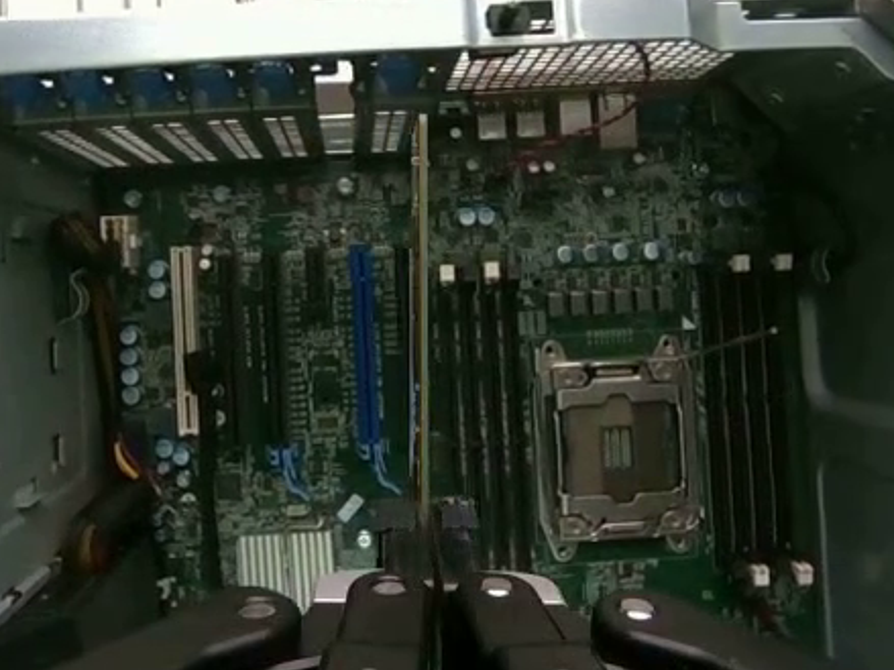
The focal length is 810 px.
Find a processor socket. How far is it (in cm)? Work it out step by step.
Position in the image: (616, 420)
Endpoints: (610, 361), (622, 537)
Apparent span = sqrt((622 - 610)**2 + (537 - 361)**2) = 176 px
Physical span ~ 8.2 cm
Distance from the camera = focal length * physical span / apparent span = 810 * 8.2 / 176 = 37.7 cm
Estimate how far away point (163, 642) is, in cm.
8.8
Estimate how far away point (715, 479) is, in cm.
37.8
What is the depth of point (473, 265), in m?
0.364
